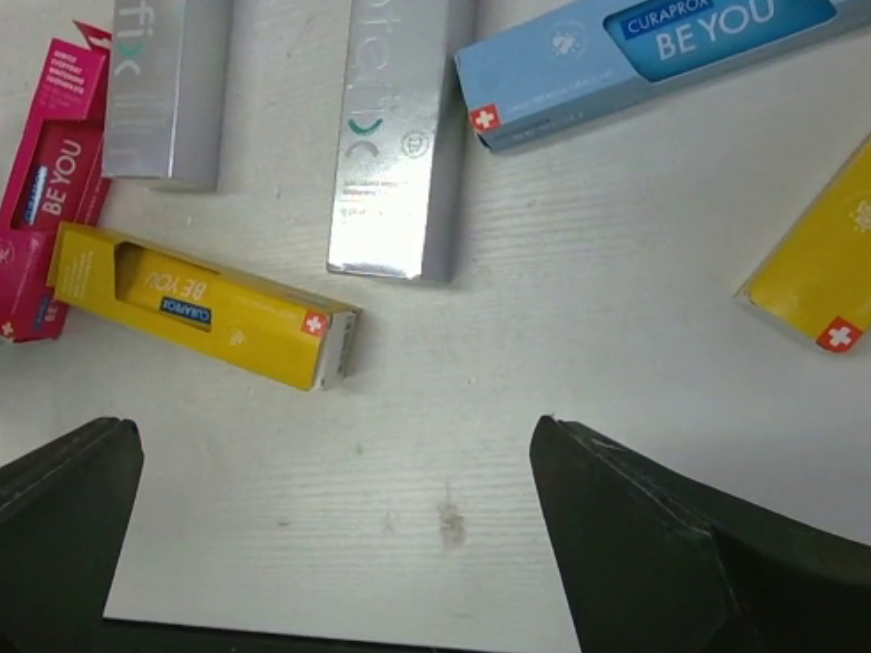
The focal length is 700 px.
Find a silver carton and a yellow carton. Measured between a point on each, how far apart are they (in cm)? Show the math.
Silver carton: pixel (402, 135), depth ≈ 28.2 cm
Yellow carton: pixel (284, 333), depth ≈ 30.7 cm
Offset across the image ≈ 9.5 cm
Depth offset = 30.7 - 28.2 = 2.5 cm
Straight-line distance = √(offset across the image² + depth offset²) = √(9.5² + 2.5²) = 9.8 cm
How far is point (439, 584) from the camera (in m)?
0.318
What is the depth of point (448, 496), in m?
0.316
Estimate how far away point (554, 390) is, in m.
0.296
